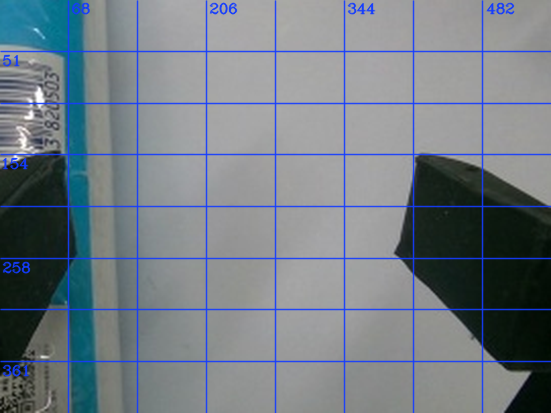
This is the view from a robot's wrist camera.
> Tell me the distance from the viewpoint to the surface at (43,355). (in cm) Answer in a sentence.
The surface at (43,355) lies at roughly 9.9 cm from the camera.
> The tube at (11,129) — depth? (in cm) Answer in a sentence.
The camera sees the tube at (11,129) at a depth of 11.1 cm.
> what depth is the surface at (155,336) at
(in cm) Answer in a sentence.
The range from the camera to the surface at (155,336) is 15.2 cm.
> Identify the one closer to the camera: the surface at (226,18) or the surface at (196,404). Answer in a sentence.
In this photo, of the surface at (226,18) and the surface at (196,404), the one closer to the camera is the surface at (196,404).
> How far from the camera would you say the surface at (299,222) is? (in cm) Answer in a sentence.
The surface at (299,222) has a depth from the camera of 18.4 cm.
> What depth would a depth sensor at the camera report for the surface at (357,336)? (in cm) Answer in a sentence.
The estimated depth of the surface at (357,336) from the camera is 17.1 cm.
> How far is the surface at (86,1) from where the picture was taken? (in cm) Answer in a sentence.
The camera sees the surface at (86,1) at a depth of 14.8 cm.
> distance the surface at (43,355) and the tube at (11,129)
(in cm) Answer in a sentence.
Measured point to point, the surface at (43,355) and the tube at (11,129) are 6.0 cm apart.
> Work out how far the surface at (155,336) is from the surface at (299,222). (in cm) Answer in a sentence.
The distance separating the surface at (155,336) and the surface at (299,222) is roughly 7.3 cm.
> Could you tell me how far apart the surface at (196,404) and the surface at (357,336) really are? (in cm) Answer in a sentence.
The direct distance between the surface at (196,404) and the surface at (357,336) works out to 6.5 cm.
